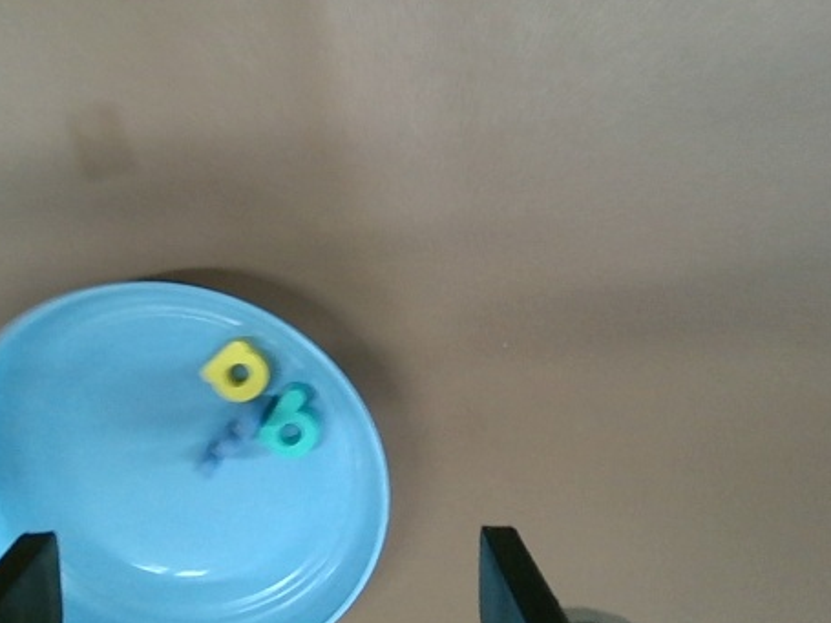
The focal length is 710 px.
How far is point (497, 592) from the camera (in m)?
0.132
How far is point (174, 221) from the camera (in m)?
0.300
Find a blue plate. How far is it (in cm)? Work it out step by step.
Pixel: (199, 572)
Edge pixels: (4, 330), (332, 621)
Size in pixels = √((332 - 4)² + (621 - 330)²) = 438 px
Physical size ≈ 19.6 cm
Distance = focal length · physical size / size in pixels = 710 · 19.6 / 438 = 31.8 cm
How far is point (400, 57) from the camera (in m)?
0.278
